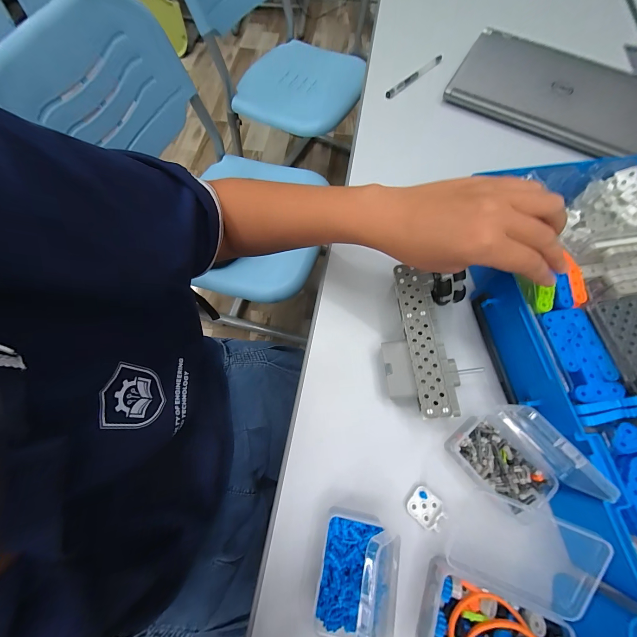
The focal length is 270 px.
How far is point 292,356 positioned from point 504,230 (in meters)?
0.34

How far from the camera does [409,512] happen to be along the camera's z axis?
240 millimetres

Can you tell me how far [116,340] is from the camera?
0.627 ft

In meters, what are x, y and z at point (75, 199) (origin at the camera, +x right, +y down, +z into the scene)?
(-0.128, -0.063, 0.145)

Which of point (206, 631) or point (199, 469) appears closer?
point (199, 469)

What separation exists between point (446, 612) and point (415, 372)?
17.1 cm

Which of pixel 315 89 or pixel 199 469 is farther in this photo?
pixel 315 89

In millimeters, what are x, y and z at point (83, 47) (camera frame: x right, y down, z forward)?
(-383, -441, 447)

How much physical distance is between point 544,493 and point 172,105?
0.88 m

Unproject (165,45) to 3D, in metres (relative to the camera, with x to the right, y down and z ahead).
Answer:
(-0.301, -0.539, 0.540)

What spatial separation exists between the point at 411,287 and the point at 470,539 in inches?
8.73

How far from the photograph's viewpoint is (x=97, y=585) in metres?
0.18

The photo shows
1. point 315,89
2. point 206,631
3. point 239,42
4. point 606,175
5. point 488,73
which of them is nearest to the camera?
point 606,175

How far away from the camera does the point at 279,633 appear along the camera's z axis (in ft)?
0.70

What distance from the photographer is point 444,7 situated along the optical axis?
58.3 cm

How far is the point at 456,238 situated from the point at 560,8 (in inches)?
29.66

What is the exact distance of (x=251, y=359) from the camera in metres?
0.45

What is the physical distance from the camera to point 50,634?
0.15 metres

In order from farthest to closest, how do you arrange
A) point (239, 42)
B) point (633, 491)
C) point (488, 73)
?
point (239, 42) → point (488, 73) → point (633, 491)

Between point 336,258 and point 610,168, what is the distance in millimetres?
300

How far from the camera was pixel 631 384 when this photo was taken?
0.21 meters

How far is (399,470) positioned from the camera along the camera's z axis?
0.25 metres
